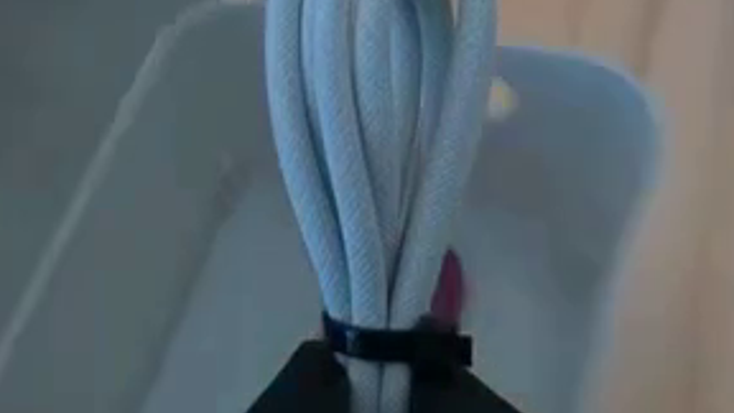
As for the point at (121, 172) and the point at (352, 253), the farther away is the point at (121, 172).
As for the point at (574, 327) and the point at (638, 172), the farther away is the point at (574, 327).
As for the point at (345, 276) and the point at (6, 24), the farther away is the point at (6, 24).
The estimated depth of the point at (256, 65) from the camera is 26.7 centimeters.
